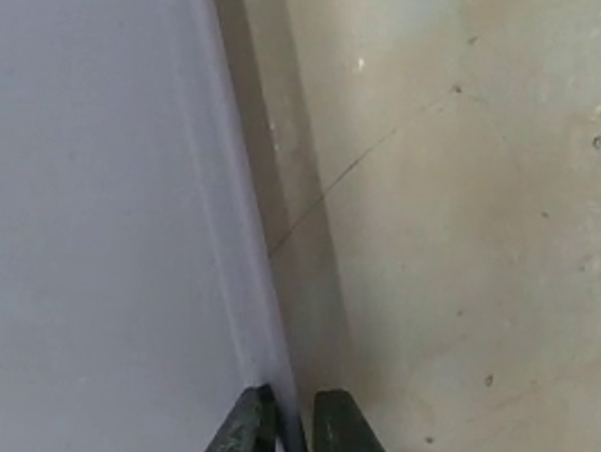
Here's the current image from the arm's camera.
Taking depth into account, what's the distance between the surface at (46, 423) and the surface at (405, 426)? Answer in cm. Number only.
6.3
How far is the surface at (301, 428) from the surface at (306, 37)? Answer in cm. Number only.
6.4
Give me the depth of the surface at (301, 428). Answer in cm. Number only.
14.9
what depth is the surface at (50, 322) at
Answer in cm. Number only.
15.1
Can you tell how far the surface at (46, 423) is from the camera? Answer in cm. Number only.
15.4
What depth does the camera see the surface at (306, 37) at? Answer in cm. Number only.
14.2
